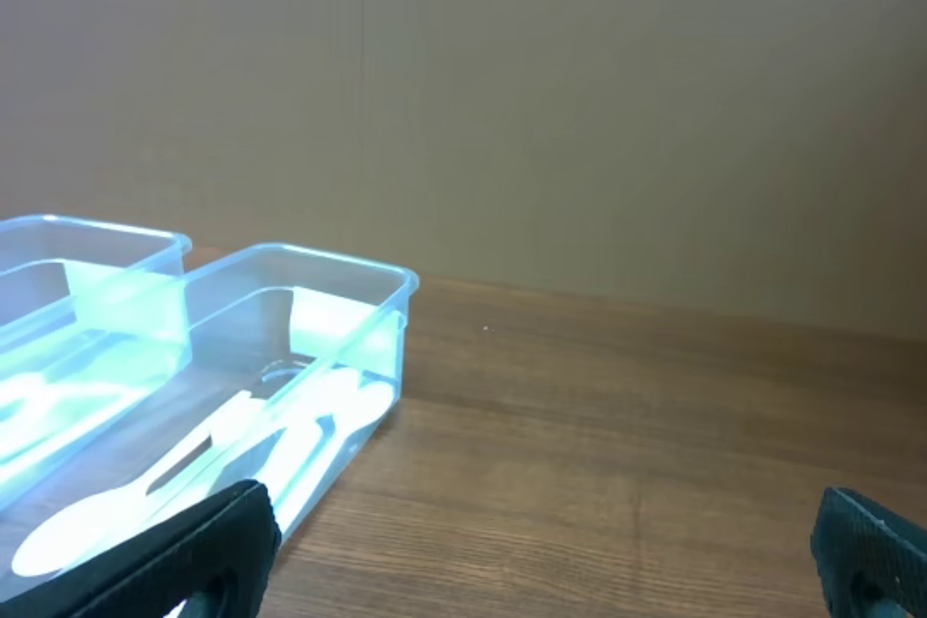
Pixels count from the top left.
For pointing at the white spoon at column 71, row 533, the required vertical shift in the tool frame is down.
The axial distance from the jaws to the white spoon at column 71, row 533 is 0.136m.
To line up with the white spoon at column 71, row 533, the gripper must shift left.
